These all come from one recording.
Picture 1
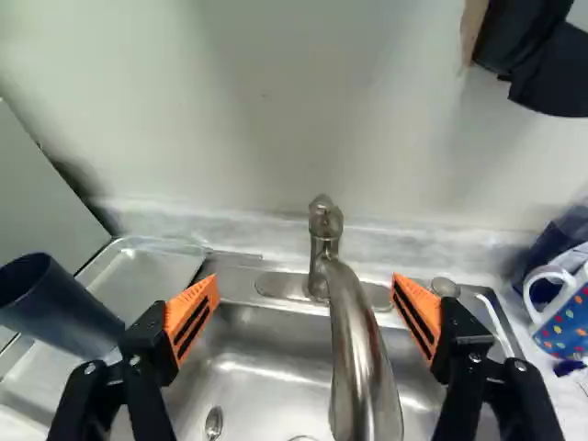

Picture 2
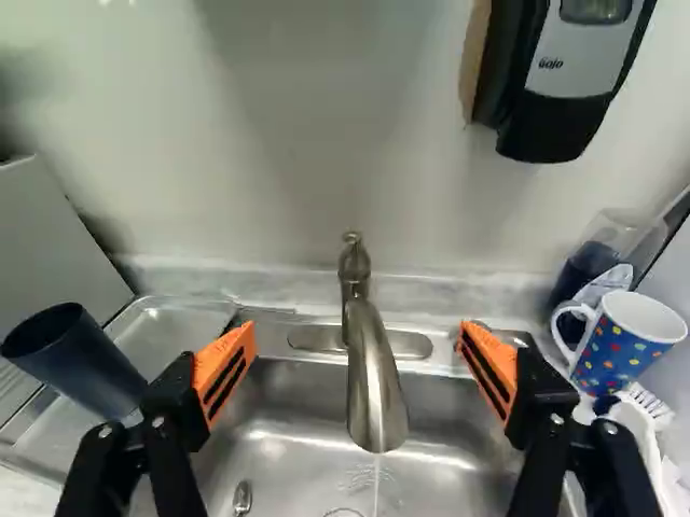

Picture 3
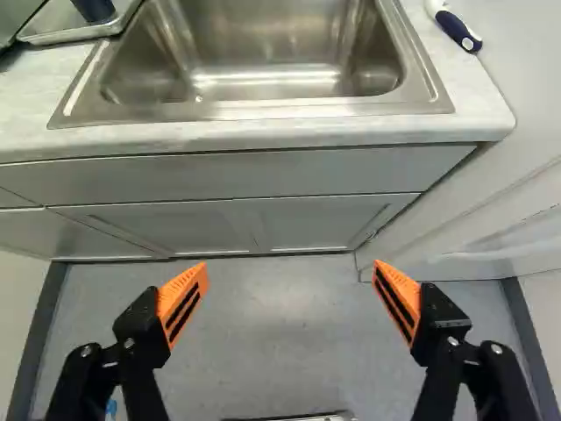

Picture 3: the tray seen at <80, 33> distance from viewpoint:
38.7 centimetres.
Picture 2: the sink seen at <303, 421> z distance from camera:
52.9 centimetres.
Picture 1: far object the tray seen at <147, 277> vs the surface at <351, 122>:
The tray seen at <147, 277>.
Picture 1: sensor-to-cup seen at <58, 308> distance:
26.5 centimetres.
